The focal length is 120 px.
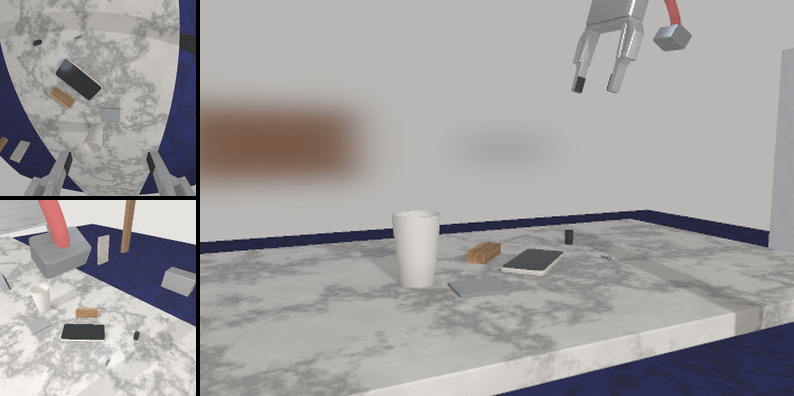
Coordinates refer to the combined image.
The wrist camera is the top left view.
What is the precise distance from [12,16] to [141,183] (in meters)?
1.261

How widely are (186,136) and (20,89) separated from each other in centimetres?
196.9

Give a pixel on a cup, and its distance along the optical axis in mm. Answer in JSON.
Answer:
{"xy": [94, 138], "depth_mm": 396}

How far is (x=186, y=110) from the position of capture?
1.184 metres

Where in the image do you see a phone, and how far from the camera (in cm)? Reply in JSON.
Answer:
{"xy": [78, 79], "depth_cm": 37.0}

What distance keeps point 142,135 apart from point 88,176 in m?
0.604

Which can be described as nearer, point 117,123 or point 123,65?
point 123,65

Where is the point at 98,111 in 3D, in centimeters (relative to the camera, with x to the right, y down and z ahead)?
(0.1, 4.9, 43.5)

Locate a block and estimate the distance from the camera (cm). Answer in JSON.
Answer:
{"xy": [62, 97], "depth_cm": 40.3}

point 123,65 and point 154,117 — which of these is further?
point 154,117

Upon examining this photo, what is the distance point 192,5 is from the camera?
621 millimetres

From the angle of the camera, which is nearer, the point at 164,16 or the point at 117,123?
the point at 164,16

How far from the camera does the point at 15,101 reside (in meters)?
1.541

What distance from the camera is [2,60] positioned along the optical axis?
1.218 metres

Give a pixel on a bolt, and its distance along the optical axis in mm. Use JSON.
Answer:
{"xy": [78, 37], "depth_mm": 306}

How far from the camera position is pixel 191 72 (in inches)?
37.37

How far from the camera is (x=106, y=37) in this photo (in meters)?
0.300

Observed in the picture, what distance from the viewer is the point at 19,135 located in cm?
204.3

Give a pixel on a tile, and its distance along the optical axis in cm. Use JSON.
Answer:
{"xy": [110, 115], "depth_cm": 43.0}

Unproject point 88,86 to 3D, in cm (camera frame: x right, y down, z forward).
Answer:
(-3.1, -3.5, 37.9)

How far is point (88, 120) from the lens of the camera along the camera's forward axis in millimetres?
466

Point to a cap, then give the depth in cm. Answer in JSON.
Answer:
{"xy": [37, 42], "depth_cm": 30.6}

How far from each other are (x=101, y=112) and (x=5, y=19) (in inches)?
19.82
